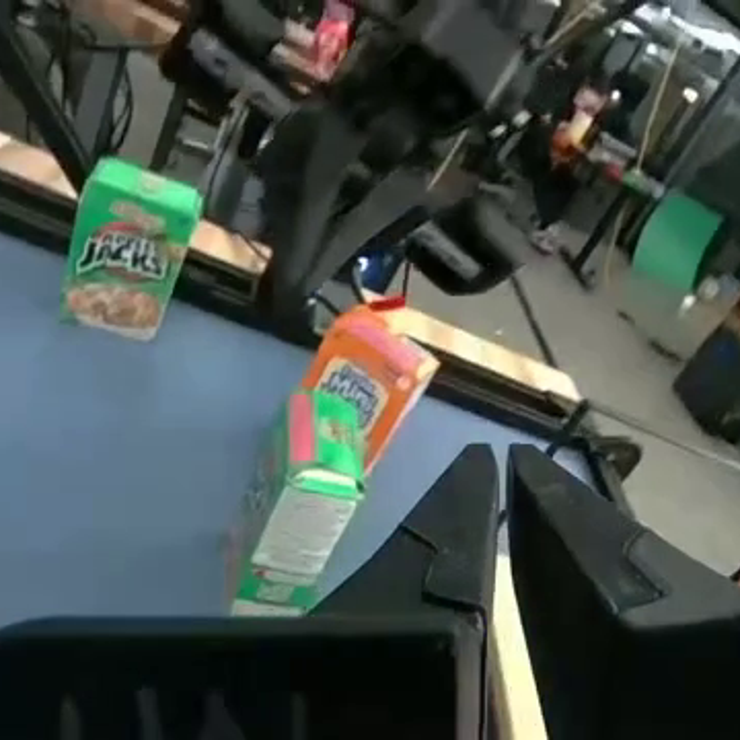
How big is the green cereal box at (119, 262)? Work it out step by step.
Actual size ≈ 12.6 cm
Edge pixels: (96, 325), (153, 172)
Size in the image = √((153 − 96)² + (325 − 172)²) = 163 px
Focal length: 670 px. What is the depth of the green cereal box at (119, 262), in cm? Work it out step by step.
Depth = focal length × actual size ÷ size in the image = 670 × 12.6 ÷ 163 = 51.8 cm
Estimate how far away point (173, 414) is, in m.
0.488
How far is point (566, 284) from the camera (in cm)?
442.1
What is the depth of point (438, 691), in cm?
3.5
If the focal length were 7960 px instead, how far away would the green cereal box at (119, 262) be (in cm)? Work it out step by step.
Depth = focal length × actual size ÷ size in the image = 7960 × 12.6 ÷ 163 = 615.3 cm
